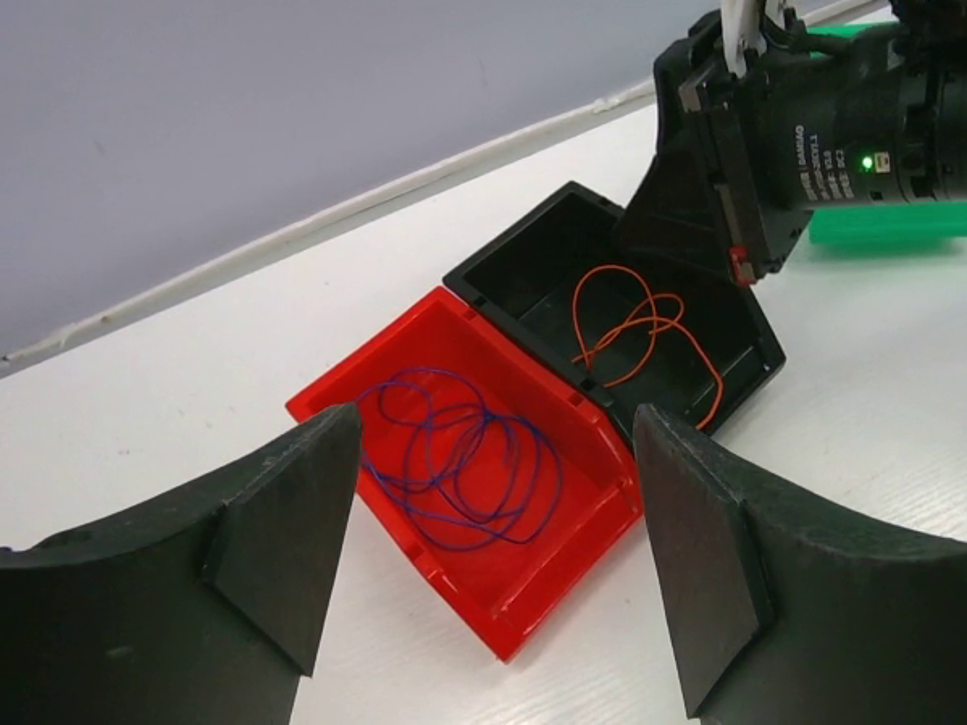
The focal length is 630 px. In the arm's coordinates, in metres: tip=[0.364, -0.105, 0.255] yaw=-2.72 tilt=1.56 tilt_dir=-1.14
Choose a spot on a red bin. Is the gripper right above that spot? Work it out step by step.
Red bin: at (557, 582)
Spot straight below the gripper: (588, 652)
Error right in the picture ≈ -0.011 m
Error up in the picture ≈ 0.026 m
Picture right, in the arm's axes = (cos(yaw), sin(yaw)) = (cos(-2.72), sin(-2.72)) = (-0.912, -0.409)
Picture up, in the arm's axes = (-sin(yaw), cos(yaw)) = (0.409, -0.912)
Move = error right * picture right + error up * picture up = -0.011 * (-0.912, -0.409) + 0.026 * (0.409, -0.912) = (0.021, -0.019) m
Goal = tip + move = (0.364, -0.105) + (0.021, -0.019) = (0.385, -0.124) m
Distance to move = sqrt(0.021^2 + (-0.019)^2) = 0.028 m
Lined up (within 0.02 m)? 0.028 >= 0.02, so no
